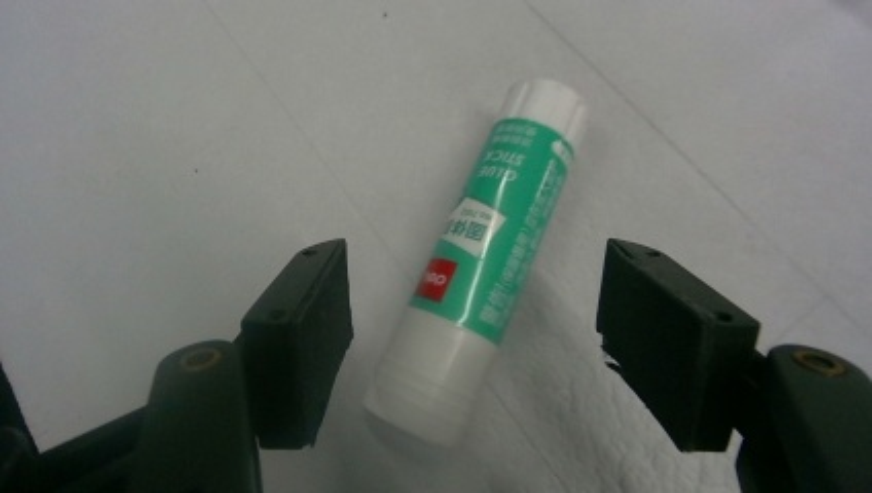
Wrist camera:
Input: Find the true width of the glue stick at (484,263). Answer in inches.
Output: Approximately 0.9 inches.
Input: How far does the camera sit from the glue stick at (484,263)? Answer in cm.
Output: Approximately 10.7 centimetres.
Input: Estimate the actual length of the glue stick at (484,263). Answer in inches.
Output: Approximately 3.8 inches.
